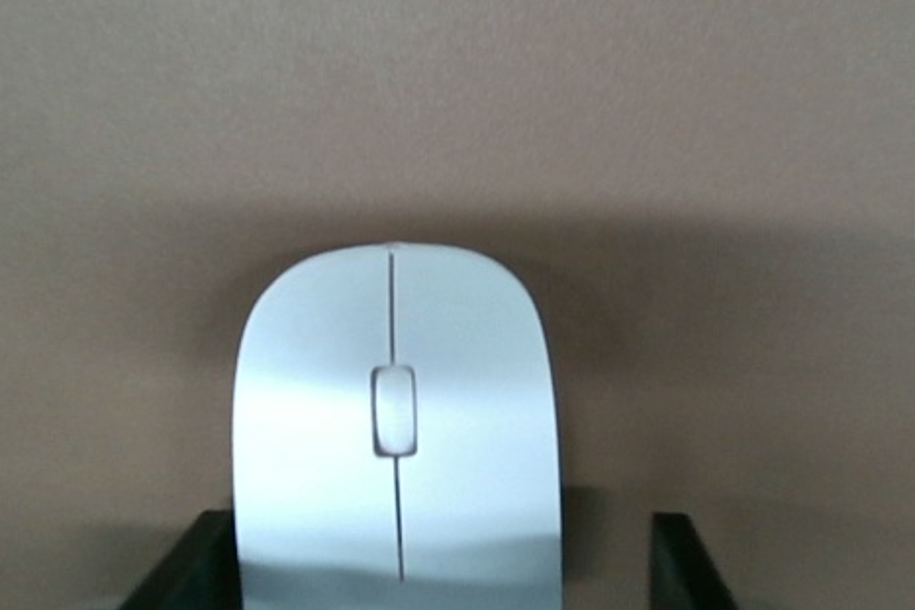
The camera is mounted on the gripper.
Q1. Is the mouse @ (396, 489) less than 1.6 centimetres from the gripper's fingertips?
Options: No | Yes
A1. No

